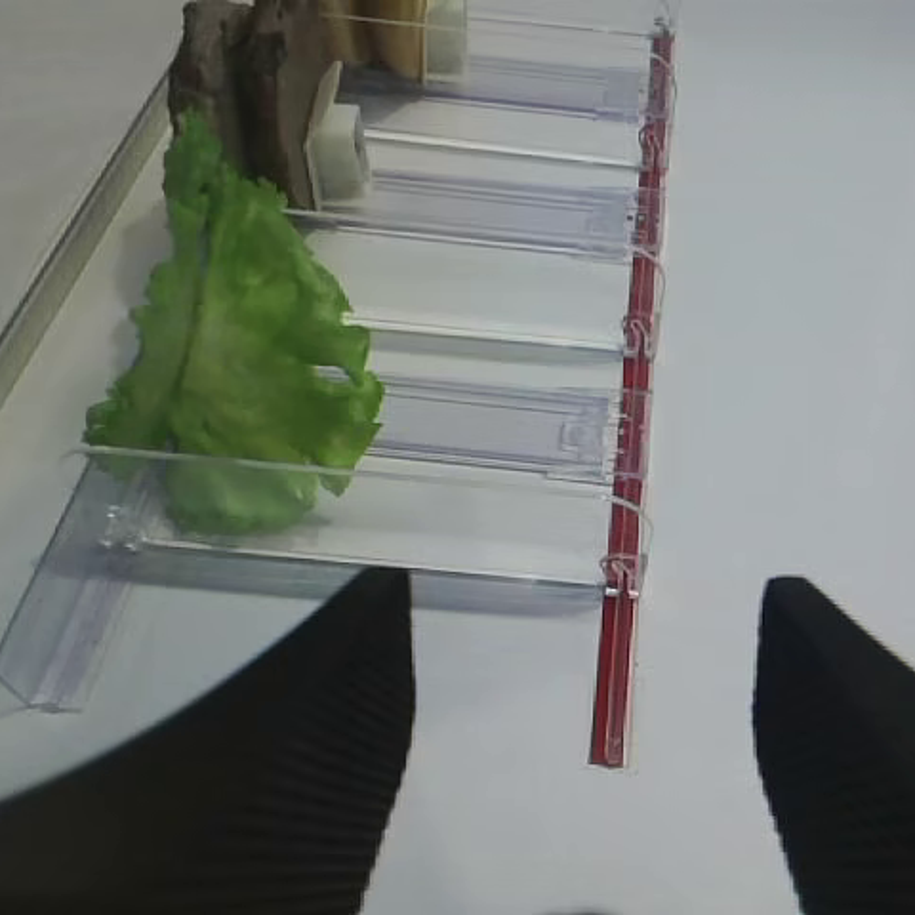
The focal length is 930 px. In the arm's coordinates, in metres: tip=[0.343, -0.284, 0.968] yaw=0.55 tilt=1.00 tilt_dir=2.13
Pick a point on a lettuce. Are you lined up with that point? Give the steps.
Lettuce: at (241, 361)
Spot straight below the gripper: (598, 873)
Gap right in the image ≈ -0.114 m
Gap up in the image ≈ 0.140 m
Image right, in the arm's axes = (cos(yaw), sin(yaw)) = (cos(0.55), sin(0.55)) = (0.853, 0.523)
Image up, in the arm's axes = (-sin(yaw), cos(yaw)) = (-0.523, 0.853)
Move = gap right · image right + gap up · image up = -0.114 · (0.853, 0.523) + 0.140 · (-0.523, 0.853) = (-0.170, 0.060) m
New position = tip + move = (0.343, -0.284) + (-0.170, 0.060) = (0.173, -0.224) m
Distance to move = √((-0.170)² + 0.060²) = 0.180 m
Lined up (within 0.02 m)? 0.180 ≥ 0.02, so no
